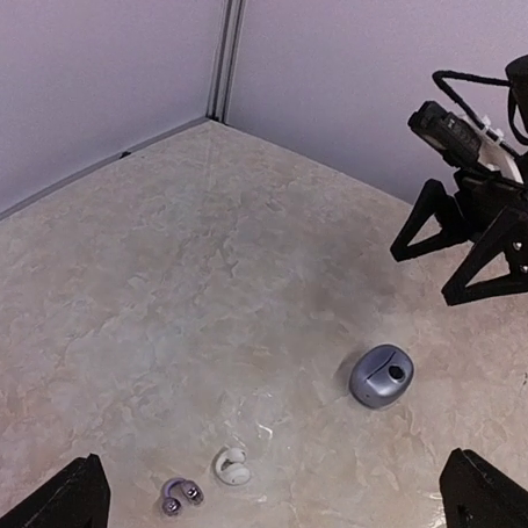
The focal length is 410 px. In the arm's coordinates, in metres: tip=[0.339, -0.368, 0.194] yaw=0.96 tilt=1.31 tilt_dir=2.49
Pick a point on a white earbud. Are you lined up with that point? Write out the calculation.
White earbud: pixel (232, 472)
Where the gripper would land if lowered straight down: below the picture
Gap right in the picture ≈ 0.003 m
Gap up in the picture ≈ 0.071 m
Picture right, in the arm's axes = (cos(yaw), sin(yaw)) = (cos(0.96), sin(0.96)) = (0.574, 0.819)
Picture up, in the arm's axes = (-sin(yaw), cos(yaw)) = (-0.819, 0.574)
Move = gap right * picture right + gap up * picture up = 0.003 * (0.574, 0.819) + 0.071 * (-0.819, 0.574) = (-0.056, 0.043) m
New position = tip + move = (0.339, -0.368) + (-0.056, 0.043) = (0.283, -0.325) m
Distance to move = sqrt((-0.056)^2 + 0.043^2) = 0.071 m
Lined up (within 0.02 m)? 0.071 >= 0.02, so no
